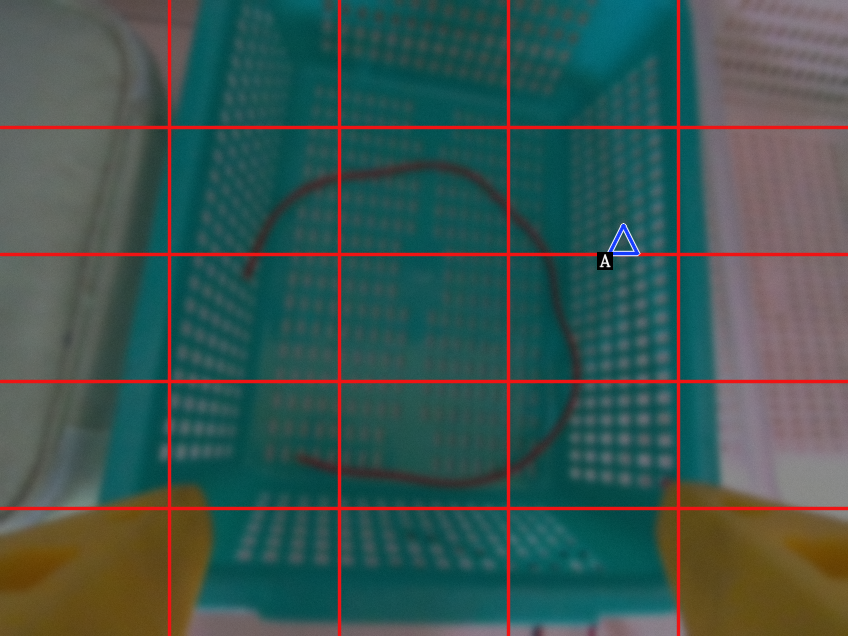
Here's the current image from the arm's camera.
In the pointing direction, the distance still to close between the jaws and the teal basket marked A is 23.1 cm.
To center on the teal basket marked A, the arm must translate right.
